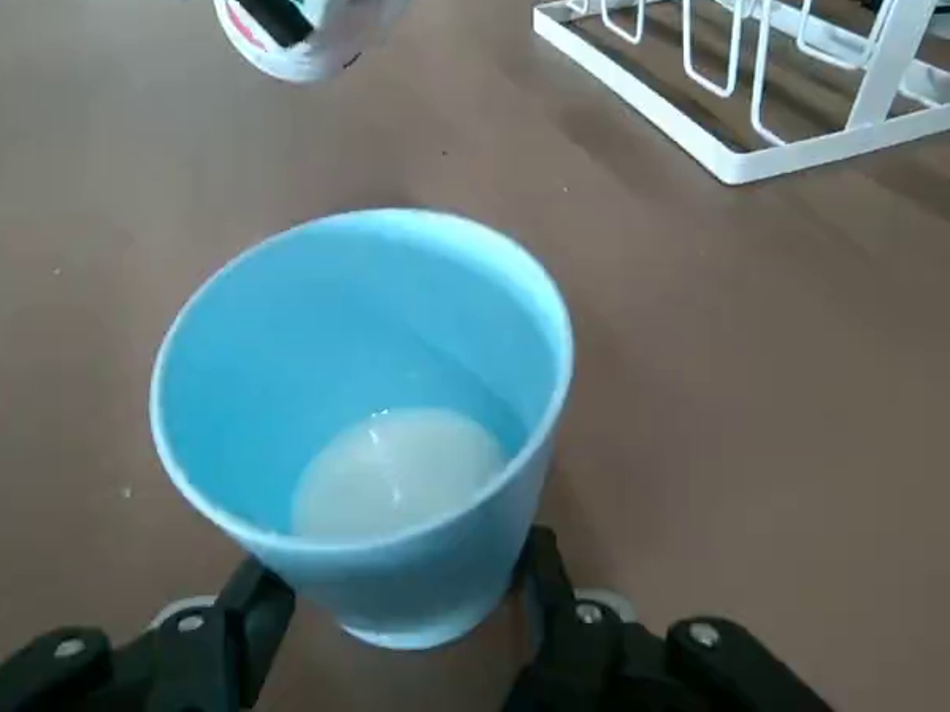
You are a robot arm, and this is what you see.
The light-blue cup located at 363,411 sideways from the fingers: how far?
Should be 1.3 cm left.

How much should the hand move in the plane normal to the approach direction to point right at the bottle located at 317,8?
Move the gripper 2.7 cm left and 14.3 cm up.

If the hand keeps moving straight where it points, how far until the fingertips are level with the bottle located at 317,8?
The bottle located at 317,8: 3.2 cm.

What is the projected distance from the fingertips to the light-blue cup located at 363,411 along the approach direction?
The light-blue cup located at 363,411 is 1.4 cm ahead.

